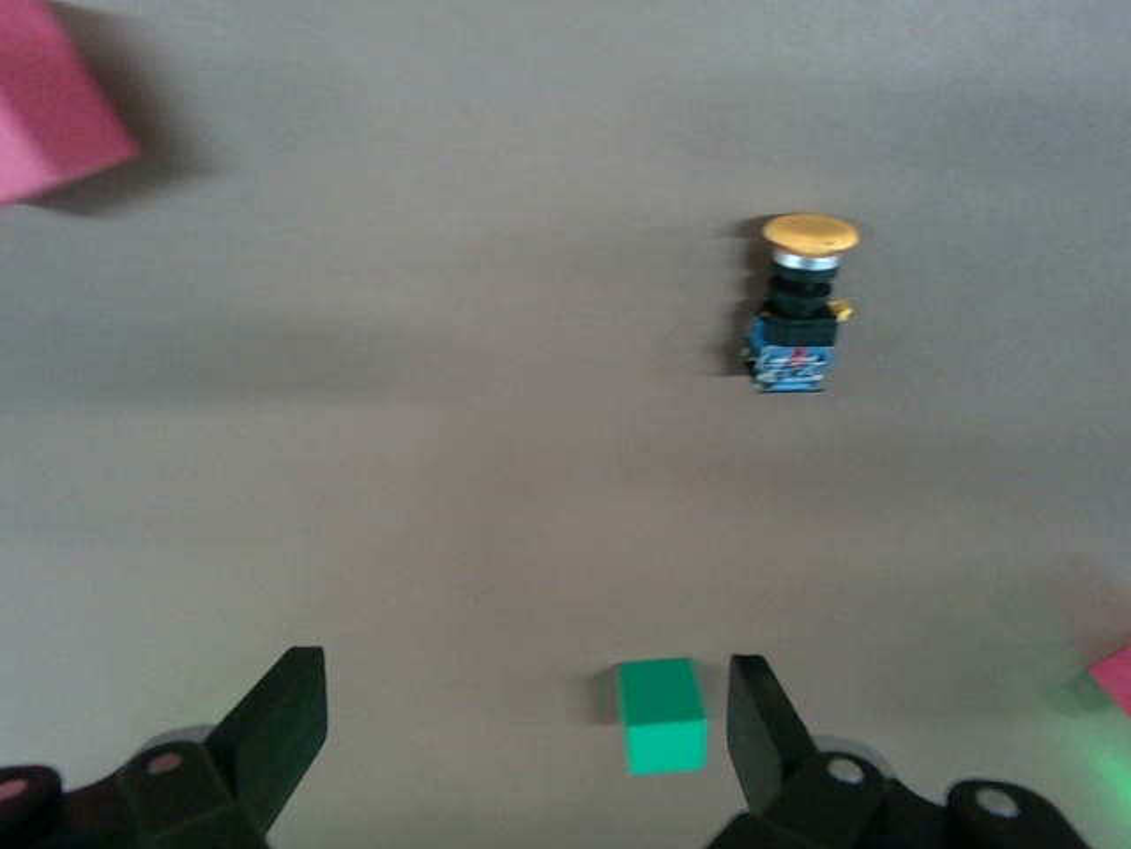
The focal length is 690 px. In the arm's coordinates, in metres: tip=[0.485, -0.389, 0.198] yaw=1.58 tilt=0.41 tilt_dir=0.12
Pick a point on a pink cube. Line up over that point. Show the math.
Pink cube: at (52, 107)
Where the gripper would land: (527, 364)
Offset right in the picture ≈ -0.165 m
Offset up in the picture ≈ 0.124 m
Picture right, in the arm's axes = (cos(yaw), sin(yaw)) = (cos(1.58), sin(1.58)) = (-0.009, 1.000)
Picture up, in the arm's axes = (-sin(yaw), cos(yaw)) = (-1.000, -0.009)
Move = offset right * picture right + offset up * picture up = -0.165 * (-0.009, 1.000) + 0.124 * (-1.000, -0.009) = (-0.123, -0.166) m
Target = tip + move = (0.485, -0.389) + (-0.123, -0.166) = (0.362, -0.555) m
Length of the move = sqrt((-0.123)^2 + (-0.166)^2) = 0.207 m
Lined up before the move (within 0.02 m)? 0.207 >= 0.02, so no
